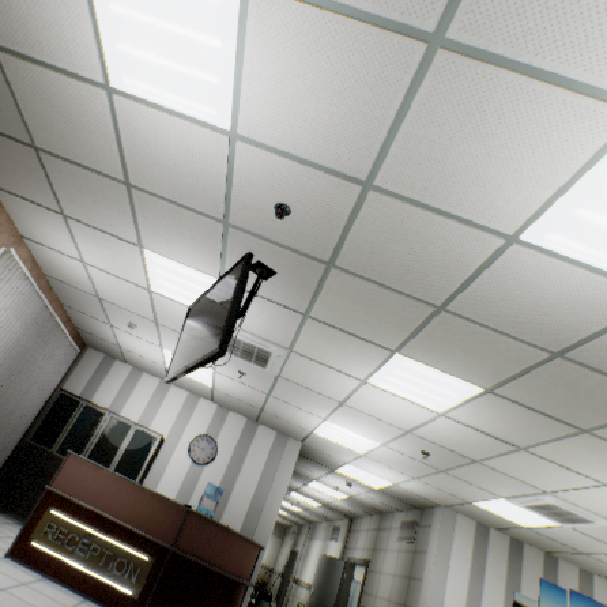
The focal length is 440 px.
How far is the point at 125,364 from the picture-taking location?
898 centimetres

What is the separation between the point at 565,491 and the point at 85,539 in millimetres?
6050

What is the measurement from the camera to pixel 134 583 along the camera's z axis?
4590 millimetres

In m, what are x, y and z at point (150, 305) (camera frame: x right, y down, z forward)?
(-2.20, 0.03, 5.97)

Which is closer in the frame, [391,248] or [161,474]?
[391,248]

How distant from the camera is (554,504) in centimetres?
665

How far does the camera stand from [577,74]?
83.6 inches

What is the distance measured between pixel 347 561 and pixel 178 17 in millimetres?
13989

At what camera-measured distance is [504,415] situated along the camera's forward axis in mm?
5108

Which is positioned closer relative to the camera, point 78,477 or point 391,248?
point 391,248

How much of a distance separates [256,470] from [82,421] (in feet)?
11.4

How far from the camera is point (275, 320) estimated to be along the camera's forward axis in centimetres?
507

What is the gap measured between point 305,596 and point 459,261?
640 inches

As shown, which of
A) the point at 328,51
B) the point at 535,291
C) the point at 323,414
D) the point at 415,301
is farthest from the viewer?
the point at 323,414

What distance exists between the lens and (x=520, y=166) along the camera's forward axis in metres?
2.59

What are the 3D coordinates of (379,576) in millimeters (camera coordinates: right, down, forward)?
(1669, 6320, 10614)

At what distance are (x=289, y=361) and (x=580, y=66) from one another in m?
4.47

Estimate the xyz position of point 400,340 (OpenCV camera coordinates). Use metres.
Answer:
(0.94, 0.37, 4.53)

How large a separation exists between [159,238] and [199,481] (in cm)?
564

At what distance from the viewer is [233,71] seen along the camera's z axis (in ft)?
8.50

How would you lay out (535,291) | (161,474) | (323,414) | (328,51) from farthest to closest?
(161,474), (323,414), (535,291), (328,51)

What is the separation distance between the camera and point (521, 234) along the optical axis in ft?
9.80

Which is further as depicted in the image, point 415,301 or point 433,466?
point 433,466
